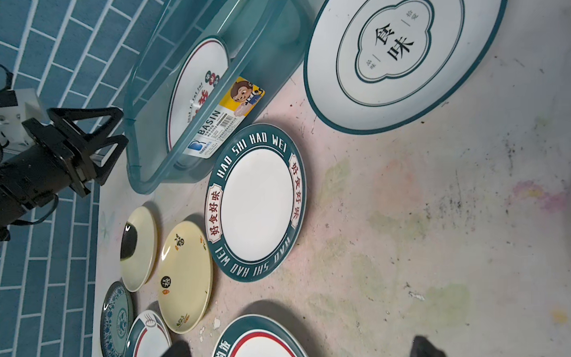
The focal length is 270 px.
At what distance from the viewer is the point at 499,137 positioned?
0.648 feet

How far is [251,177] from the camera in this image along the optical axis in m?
0.374

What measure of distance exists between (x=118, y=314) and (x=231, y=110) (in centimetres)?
50.4

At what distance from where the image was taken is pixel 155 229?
0.516 meters

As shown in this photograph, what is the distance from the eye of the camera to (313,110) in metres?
0.326

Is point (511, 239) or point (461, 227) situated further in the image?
point (461, 227)

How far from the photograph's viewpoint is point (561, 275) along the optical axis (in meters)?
0.162

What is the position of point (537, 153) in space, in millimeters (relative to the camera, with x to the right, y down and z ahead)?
(171, -16, 181)

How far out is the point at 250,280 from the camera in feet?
1.037

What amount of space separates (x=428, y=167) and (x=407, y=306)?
0.356 ft

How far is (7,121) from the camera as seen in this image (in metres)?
0.311

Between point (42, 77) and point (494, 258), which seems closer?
point (494, 258)

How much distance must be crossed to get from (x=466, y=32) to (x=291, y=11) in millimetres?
161

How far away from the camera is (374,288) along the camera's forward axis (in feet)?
0.774

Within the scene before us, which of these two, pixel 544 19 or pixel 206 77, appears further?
pixel 206 77

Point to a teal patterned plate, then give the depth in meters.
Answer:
(115,322), 0.574 meters

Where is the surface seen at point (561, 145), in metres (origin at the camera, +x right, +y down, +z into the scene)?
(0.181, -0.020, 0.174)

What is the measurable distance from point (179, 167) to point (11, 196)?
182mm
